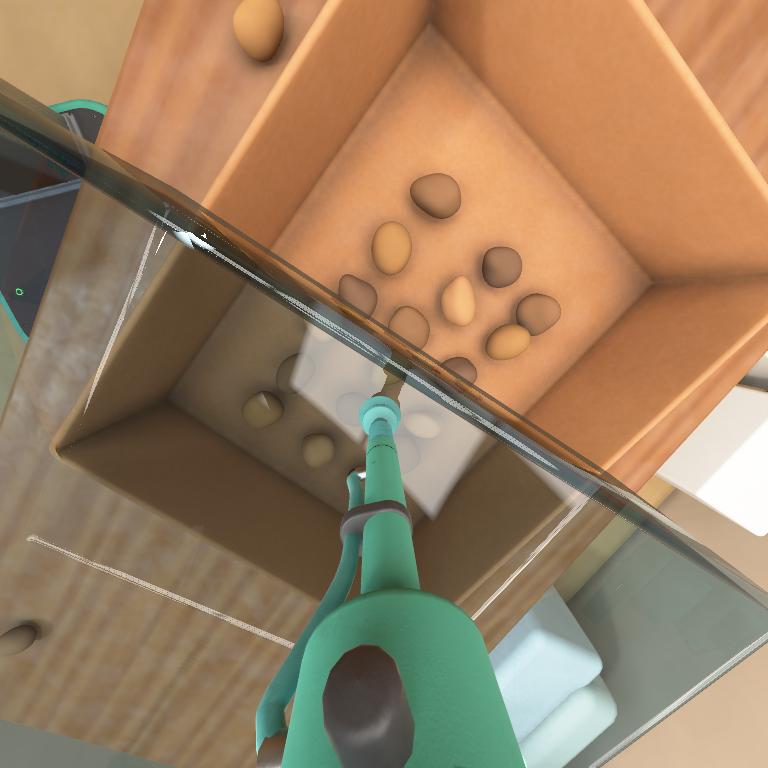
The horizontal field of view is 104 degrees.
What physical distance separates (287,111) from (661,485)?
6.071 ft

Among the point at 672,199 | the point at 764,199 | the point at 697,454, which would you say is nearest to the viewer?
the point at 764,199

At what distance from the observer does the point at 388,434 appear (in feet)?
0.607

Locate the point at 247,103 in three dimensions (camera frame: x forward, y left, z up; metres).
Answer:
(0.331, 0.152, 0.312)

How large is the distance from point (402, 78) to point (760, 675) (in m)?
1.778

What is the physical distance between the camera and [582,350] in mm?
416

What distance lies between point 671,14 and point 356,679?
62.5 centimetres

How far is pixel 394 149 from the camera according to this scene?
34.3 centimetres

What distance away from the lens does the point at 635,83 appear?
0.764 ft

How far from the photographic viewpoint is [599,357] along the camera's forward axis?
387 mm

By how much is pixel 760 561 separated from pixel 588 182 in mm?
1526

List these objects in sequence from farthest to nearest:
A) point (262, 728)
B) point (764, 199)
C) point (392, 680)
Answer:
point (764, 199), point (262, 728), point (392, 680)

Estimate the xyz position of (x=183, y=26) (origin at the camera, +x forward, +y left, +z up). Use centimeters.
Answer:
(31.2, 21.0, 37.4)

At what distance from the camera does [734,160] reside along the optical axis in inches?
9.01

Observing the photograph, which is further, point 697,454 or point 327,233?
point 697,454

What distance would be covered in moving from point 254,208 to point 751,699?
178.9 cm

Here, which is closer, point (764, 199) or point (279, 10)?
point (764, 199)

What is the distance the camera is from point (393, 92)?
1.079ft

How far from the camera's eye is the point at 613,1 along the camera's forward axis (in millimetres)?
204

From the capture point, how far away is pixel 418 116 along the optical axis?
336 millimetres

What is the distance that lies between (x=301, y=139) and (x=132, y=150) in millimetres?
234

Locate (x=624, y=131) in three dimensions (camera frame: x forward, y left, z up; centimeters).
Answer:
(26.7, -21.6, 22.6)

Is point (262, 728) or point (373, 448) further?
point (373, 448)
